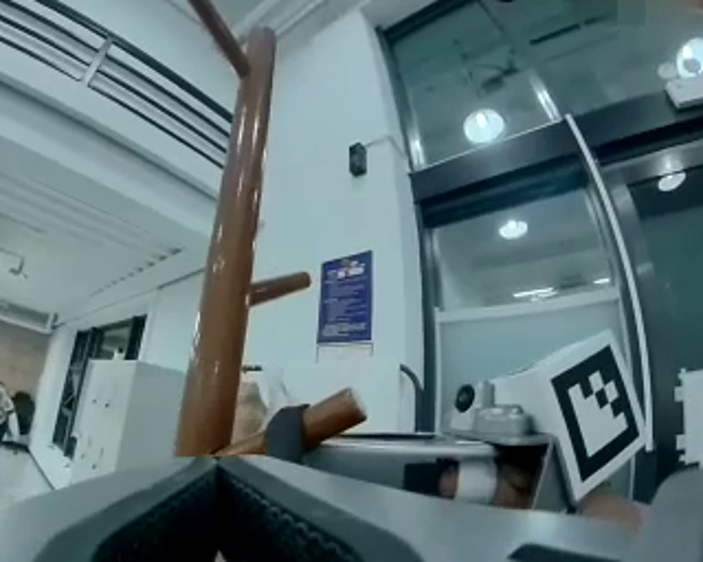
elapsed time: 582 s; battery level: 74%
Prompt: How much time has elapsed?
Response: The elapsed time is 582 s.

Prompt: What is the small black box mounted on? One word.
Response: Wall

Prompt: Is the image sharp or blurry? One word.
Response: Blurry

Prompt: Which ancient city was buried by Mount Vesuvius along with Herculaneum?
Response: Pompeii

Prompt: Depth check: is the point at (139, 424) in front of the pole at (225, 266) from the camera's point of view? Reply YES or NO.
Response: NO

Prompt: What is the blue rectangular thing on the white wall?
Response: It is a sign or poster with pale text.

